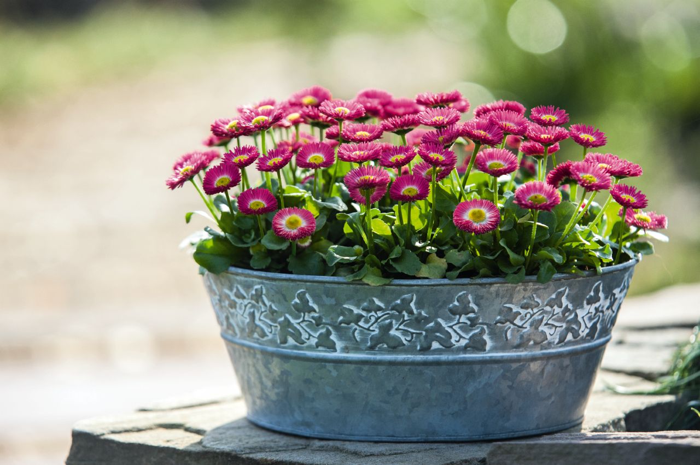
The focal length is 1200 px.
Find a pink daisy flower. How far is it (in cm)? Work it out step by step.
Location: (499, 106)
Edges: (474, 110), (524, 105)
Size in pixels = √((524 - 474)² + (110 - 105)²) = 50 px
Real size ≈ 3.9 cm
Distance = focal length × real size / size in pixels = 1200 × 3.9 / 50 = 93.6 cm
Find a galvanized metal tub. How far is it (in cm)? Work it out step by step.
Location: (414, 352)
Edges: (229, 352), (604, 348)
Size in pixels = √((604 - 229)² + (352 - 348)²) = 375 px
Real size ≈ 27.4 cm
Distance = focal length × real size / size in pixels = 1200 × 27.4 / 375 = 87.7 cm
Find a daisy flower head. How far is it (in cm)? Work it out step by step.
Location: (477, 216)
Edges: (452, 215), (500, 217)
Size in pixels = √((500 - 452)² + (217 - 215)²) = 48 px
Real size ≈ 3.3 cm
Distance = focal length × real size / size in pixels = 1200 × 3.3 / 48 = 82.5 cm
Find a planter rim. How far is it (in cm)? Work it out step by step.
Location: (424, 282)
Edges: (225, 271), (639, 260)
Size in pixels = √((639 - 225)² + (271 - 260)²) = 414 px
Real size ≈ 29.7 cm
Distance = focal length × real size / size in pixels = 1200 × 29.7 / 414 = 86.1 cm
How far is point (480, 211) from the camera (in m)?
0.832
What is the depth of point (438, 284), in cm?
84.5
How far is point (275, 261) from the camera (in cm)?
91.4
